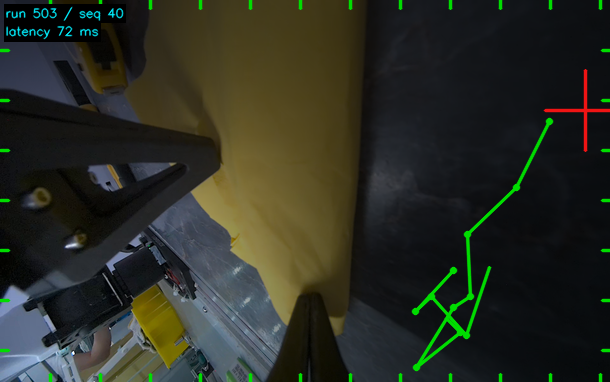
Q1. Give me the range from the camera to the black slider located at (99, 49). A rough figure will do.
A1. 13 cm.

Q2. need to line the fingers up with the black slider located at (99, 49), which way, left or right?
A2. Left.

